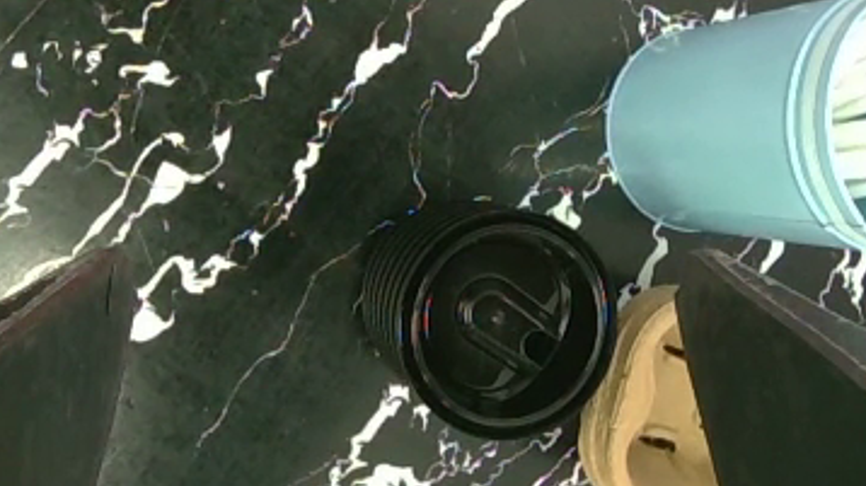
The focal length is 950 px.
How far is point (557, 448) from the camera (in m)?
0.472
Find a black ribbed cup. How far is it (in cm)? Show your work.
Position in the image: (487, 305)
Endpoints: (487, 206), (487, 436)
Span in pixels = 436 − 206 = 230 px
Real span ≈ 8.9 cm
Depth = focal length × real span ÷ span in pixels = 950 × 8.9 ÷ 230 = 36.8 cm
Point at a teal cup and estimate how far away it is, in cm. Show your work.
Position in the image: (719, 107)
Endpoints: (780, 10), (835, 246)
Span in pixels = √((835 − 780)² + (246 − 10)²) = 242 px
Real span ≈ 10.0 cm
Depth = focal length × real span ÷ span in pixels = 950 × 10.0 ÷ 242 = 39.3 cm
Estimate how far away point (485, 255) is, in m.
0.375
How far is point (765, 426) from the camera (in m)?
0.114
